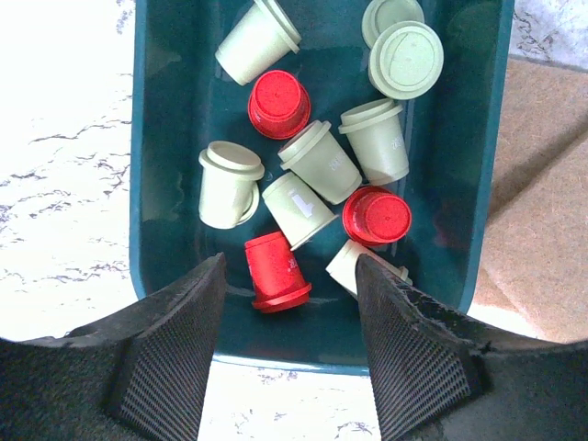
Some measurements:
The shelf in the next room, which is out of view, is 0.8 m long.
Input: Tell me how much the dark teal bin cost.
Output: I can't tell the bin's price from the photo.
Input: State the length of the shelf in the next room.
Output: The shelf in the next room is 0.8 m long.
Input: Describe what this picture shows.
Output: Two dark ribbed gripper fingers reach over a dark teal bin holding red and cream capsule-shaped cups, on a white marbled surface with a brown cloth-like item to the right.
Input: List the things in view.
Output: A dark teal bin, red and cream capsule-shaped cups, two dark gripper fingers, a white marbled surface and a brown cloth-like item.
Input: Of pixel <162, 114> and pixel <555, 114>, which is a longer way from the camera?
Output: pixel <555, 114>
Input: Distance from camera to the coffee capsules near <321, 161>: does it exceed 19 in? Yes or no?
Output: No.
